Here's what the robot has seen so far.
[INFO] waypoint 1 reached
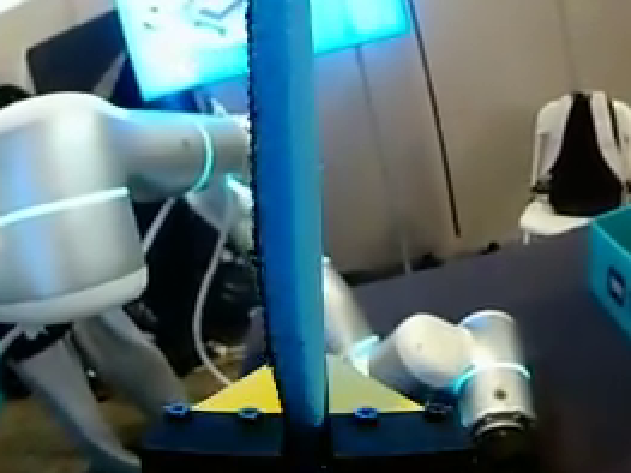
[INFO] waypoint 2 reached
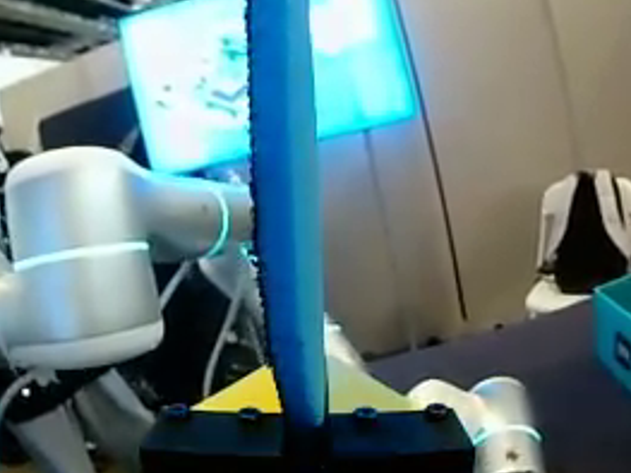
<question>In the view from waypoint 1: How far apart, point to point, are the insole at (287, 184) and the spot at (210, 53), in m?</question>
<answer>Approximately 1.84 metres</answer>
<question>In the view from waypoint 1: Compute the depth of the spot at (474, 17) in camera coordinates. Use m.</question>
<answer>Approximately 1.87 metres</answer>
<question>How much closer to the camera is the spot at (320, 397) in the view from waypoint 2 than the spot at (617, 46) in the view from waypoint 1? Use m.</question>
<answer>1.74 metres</answer>
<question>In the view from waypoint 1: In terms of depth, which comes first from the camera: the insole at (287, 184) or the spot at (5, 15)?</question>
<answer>The insole at (287, 184)</answer>
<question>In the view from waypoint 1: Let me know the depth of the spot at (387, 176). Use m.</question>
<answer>Approximately 2.22 metres</answer>
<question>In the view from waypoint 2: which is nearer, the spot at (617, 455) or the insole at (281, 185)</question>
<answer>The insole at (281, 185)</answer>
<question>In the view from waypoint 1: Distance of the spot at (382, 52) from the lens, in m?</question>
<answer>Approximately 1.97 metres</answer>
